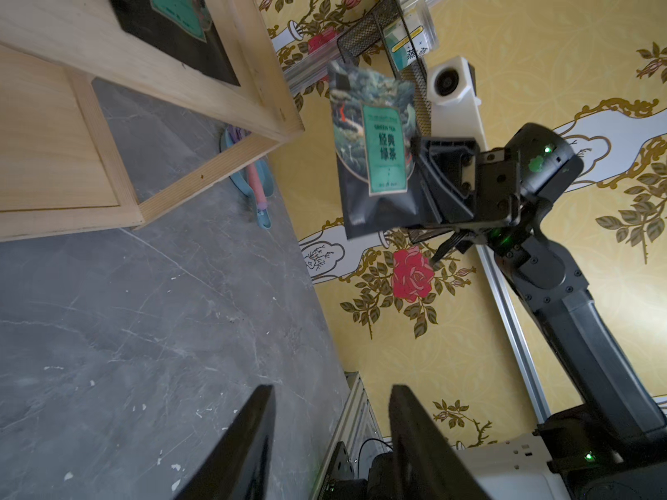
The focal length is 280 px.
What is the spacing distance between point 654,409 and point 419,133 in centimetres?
35.2

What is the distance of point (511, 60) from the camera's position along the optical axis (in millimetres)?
596

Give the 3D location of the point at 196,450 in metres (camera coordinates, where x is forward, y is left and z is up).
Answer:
(0.303, 0.148, -0.203)

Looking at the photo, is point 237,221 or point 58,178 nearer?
point 58,178

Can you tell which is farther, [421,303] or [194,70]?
[421,303]

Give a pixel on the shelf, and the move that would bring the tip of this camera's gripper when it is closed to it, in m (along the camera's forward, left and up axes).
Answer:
[12,130], offset (0.128, 0.267, 0.142)

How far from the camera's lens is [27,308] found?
216mm

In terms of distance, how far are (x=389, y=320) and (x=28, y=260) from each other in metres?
0.671

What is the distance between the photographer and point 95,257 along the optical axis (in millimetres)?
271

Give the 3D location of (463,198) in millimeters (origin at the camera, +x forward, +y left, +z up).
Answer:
(221, -102, 38)

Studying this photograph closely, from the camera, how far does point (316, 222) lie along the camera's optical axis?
2.489ft

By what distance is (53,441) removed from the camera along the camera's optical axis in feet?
0.683

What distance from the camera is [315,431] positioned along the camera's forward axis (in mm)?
516

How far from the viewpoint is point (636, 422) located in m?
0.287

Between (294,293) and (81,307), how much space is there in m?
0.389

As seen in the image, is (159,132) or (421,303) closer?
(159,132)

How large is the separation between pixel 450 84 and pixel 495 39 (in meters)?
0.506

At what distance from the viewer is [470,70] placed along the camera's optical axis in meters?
0.251

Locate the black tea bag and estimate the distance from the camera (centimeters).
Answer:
[376, 147], 16.5 centimeters
